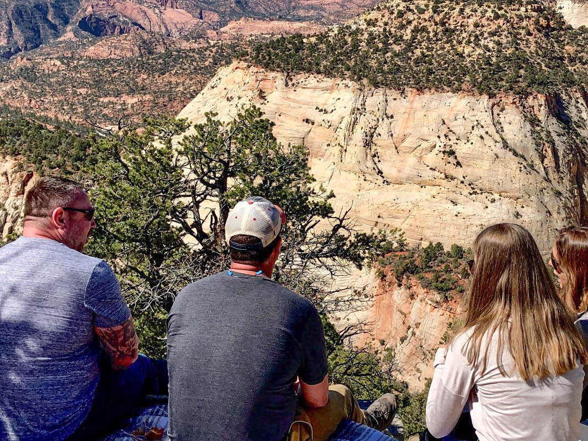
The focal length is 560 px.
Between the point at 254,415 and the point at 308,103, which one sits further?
the point at 308,103

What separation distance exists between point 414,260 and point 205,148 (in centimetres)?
1332

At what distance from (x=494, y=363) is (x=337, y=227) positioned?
796cm

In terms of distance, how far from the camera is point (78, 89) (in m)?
59.8

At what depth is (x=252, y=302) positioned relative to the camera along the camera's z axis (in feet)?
10.5

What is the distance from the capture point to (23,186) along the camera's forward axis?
24.4m

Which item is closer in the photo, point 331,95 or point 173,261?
point 173,261

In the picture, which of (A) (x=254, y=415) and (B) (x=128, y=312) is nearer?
(A) (x=254, y=415)

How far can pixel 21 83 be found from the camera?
67.3m

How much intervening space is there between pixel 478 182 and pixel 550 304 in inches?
893

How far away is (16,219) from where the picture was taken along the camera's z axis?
22.4m

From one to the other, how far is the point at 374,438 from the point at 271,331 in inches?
65.4

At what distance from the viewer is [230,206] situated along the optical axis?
10622 mm

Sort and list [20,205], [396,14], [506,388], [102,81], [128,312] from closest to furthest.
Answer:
[506,388]
[128,312]
[20,205]
[396,14]
[102,81]

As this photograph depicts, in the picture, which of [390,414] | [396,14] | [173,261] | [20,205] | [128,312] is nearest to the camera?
[128,312]

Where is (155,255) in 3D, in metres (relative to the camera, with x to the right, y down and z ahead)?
(-2.60, 0.60, 11.04)

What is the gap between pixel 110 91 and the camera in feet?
187

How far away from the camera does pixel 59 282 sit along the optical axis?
11.5ft

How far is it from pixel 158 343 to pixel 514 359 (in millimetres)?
8528

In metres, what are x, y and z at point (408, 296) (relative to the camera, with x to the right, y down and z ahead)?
(4.32, 2.79, 21.32)

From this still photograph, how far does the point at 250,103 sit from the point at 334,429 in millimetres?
24233

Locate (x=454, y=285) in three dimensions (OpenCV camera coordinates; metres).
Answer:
(5.84, 2.29, 20.41)

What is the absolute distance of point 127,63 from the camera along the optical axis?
2571 inches
